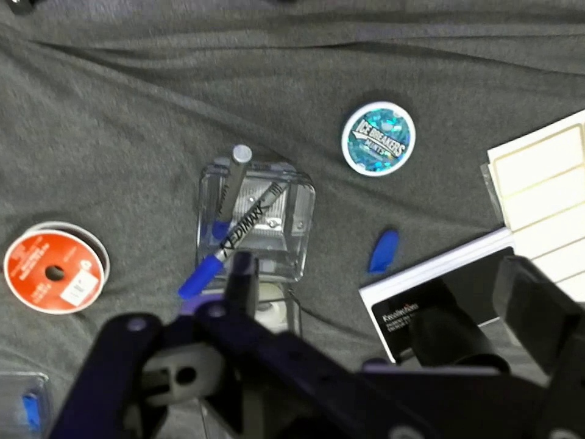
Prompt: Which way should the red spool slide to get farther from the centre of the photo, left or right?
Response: Left.

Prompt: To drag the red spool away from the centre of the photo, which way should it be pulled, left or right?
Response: Left.

